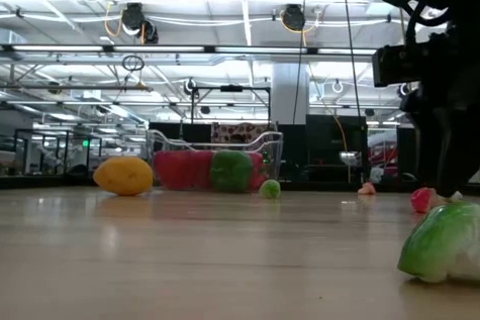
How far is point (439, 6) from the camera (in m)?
0.284
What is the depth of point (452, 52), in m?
0.278
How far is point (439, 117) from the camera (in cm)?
27.1
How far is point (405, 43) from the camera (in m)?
0.272
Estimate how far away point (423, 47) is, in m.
0.269
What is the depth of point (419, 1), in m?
0.284
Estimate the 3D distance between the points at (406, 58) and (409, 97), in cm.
10.4
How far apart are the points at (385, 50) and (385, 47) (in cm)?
0.3
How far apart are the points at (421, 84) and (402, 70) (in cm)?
5.2
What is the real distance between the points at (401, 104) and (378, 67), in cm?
11.0
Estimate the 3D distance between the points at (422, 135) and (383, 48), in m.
0.112
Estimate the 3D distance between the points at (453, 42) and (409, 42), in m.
0.042
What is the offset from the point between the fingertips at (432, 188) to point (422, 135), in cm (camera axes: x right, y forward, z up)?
0.7, 3.1, 5.0
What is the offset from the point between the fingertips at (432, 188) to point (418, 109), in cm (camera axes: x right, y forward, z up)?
0.7, 3.8, 7.8
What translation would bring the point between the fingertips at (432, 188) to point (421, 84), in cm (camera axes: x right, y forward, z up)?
-0.1, 1.6, 10.1
